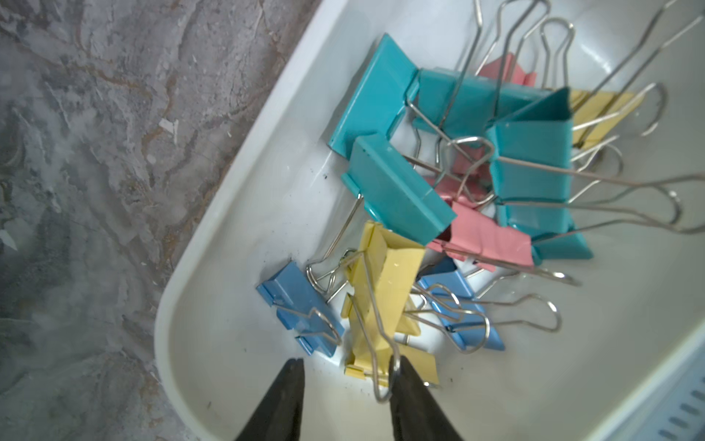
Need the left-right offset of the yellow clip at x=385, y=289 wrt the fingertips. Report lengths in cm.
1.7 centimeters right.

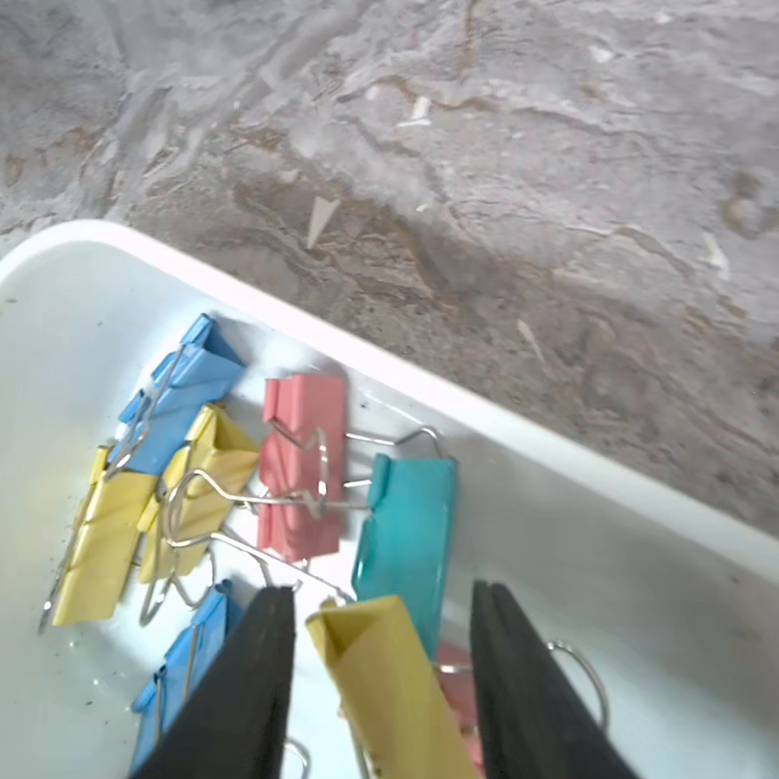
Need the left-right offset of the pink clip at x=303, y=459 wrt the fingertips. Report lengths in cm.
2.6 centimeters left.

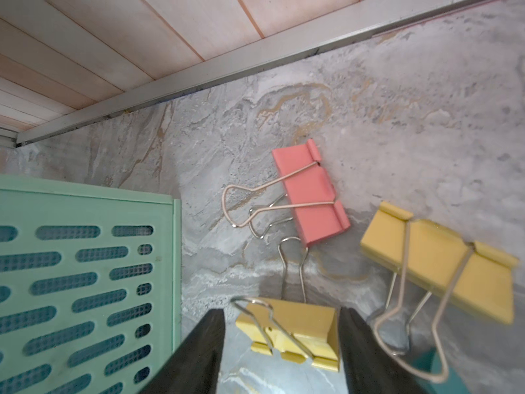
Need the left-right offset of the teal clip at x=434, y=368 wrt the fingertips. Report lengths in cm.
6.3 centimeters right.

